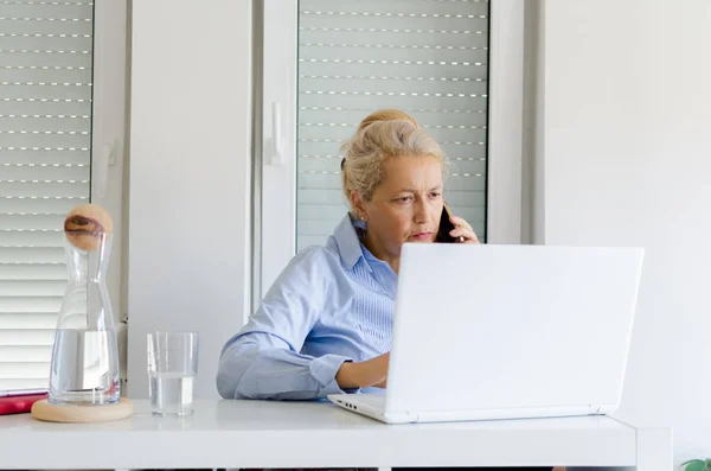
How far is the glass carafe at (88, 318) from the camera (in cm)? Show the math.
Opposite edges: (84, 233), (84, 404)
Physical span: about 25.3 cm
Span in pixels = 404 - 233 = 171 px
Focal length: about 1850 px
Distance = focal length * physical span / span in pixels = 1850 * 25.3 / 171 = 273.7 cm
